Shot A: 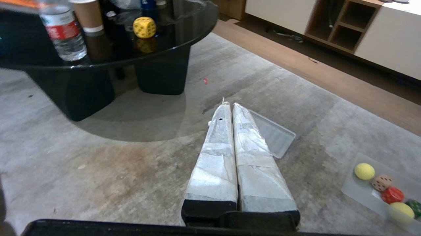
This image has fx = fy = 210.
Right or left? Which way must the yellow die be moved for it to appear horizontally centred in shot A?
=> Right.
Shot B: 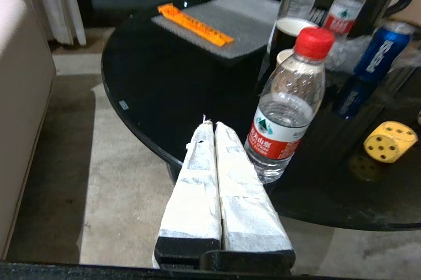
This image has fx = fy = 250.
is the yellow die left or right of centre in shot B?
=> Right.
